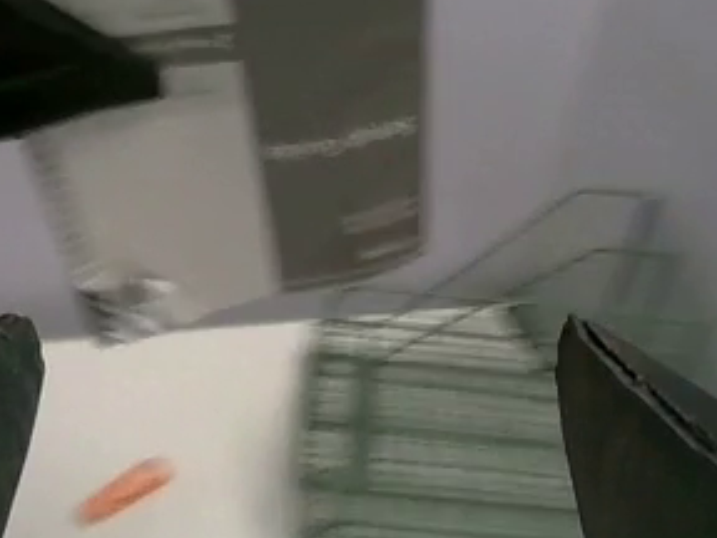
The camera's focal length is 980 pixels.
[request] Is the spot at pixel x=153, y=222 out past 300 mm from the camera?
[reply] Yes
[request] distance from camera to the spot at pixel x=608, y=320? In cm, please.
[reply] Estimated at 100.4 cm.
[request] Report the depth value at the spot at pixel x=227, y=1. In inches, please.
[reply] Estimated at 15.5 in.
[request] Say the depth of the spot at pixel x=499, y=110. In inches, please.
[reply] About 41.1 in.
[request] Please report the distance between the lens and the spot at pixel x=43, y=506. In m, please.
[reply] Approximately 0.835 m.
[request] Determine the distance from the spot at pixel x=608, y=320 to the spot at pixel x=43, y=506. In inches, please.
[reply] Roughly 22.5 in in a straight line.
